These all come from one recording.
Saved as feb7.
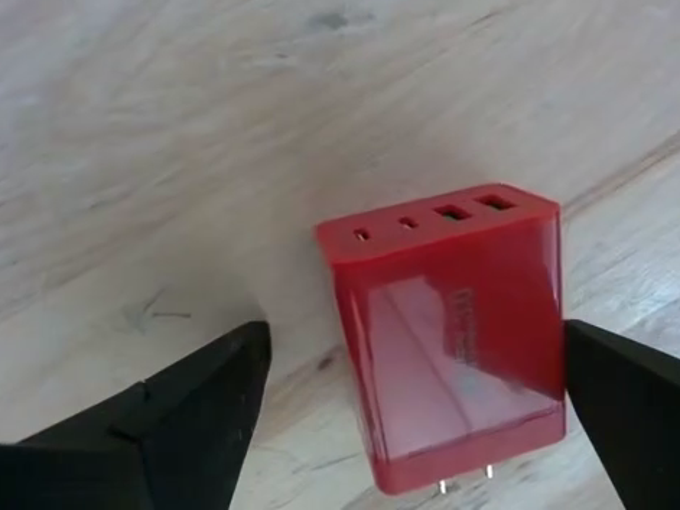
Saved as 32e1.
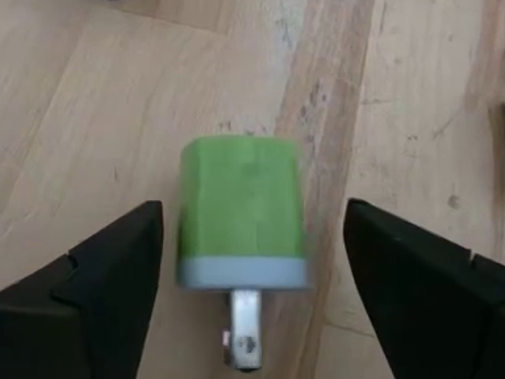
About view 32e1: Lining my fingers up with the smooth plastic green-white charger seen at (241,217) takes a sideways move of 4 millimetres to the left.
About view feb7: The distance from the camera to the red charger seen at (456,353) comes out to 87 millimetres.
